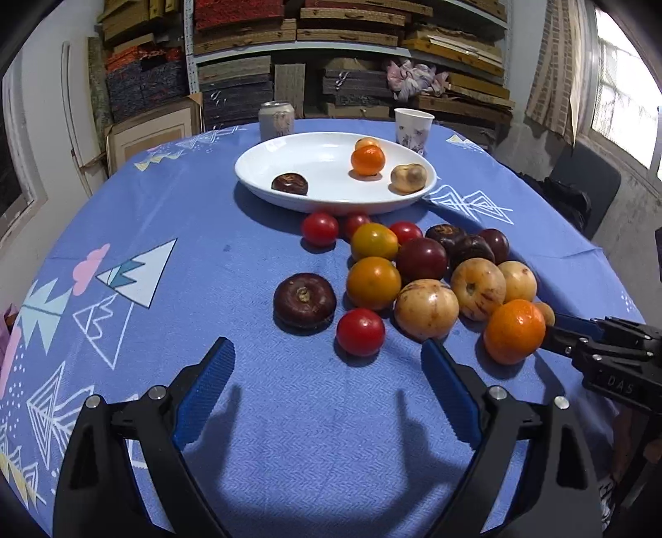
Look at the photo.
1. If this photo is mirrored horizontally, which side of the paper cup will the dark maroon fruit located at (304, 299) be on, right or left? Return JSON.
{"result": "right"}
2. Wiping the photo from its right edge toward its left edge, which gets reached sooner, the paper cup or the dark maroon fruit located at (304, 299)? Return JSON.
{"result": "the paper cup"}
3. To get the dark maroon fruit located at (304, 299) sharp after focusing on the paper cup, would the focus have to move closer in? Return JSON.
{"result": "yes"}
